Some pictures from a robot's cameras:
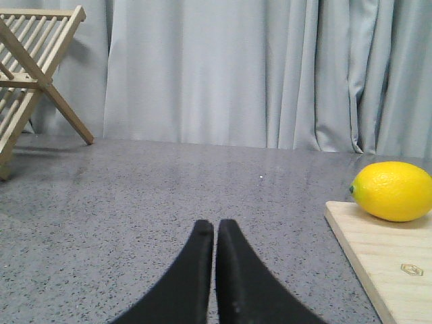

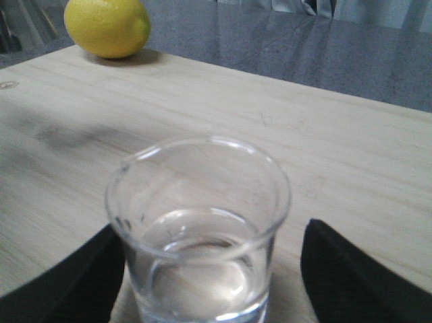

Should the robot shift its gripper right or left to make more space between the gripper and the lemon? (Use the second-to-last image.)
left

